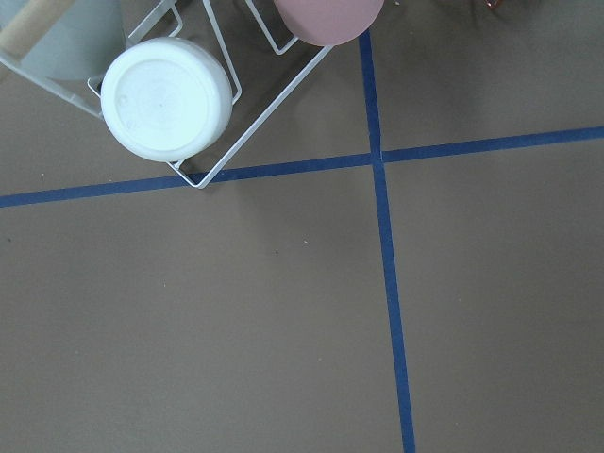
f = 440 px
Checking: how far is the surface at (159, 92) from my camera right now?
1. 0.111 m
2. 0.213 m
2
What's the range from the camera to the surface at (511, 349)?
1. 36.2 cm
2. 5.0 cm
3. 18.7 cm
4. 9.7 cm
1
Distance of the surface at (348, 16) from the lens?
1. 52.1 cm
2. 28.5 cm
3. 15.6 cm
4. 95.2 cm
2
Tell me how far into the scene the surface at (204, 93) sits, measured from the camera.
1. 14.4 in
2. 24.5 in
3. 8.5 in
3
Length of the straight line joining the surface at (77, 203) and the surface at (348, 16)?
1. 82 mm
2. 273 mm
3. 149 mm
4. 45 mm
2
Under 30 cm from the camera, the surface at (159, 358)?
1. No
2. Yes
1
